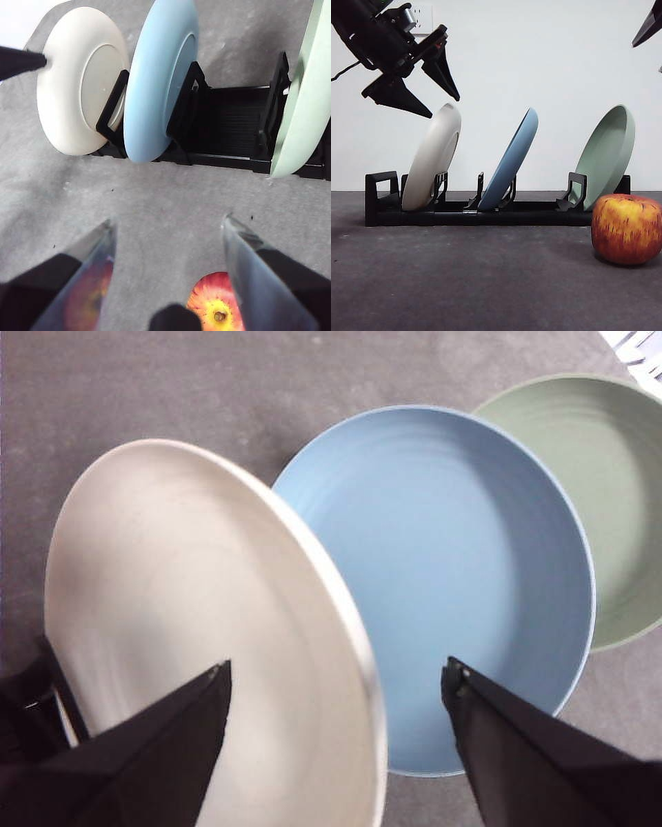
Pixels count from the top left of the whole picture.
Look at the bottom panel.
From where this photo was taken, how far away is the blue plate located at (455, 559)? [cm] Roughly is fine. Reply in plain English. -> The depth of the blue plate located at (455, 559) is 26 cm.
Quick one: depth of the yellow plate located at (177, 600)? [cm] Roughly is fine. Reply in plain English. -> The depth of the yellow plate located at (177, 600) is 21 cm.
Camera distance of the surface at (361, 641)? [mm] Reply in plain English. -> In camera coordinates, the surface at (361, 641) has a depth of 132 mm.
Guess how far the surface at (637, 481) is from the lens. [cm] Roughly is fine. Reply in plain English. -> In camera coordinates, the surface at (637, 481) has a depth of 32 cm.
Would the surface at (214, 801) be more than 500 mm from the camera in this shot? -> nope
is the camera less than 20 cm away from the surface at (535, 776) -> yep
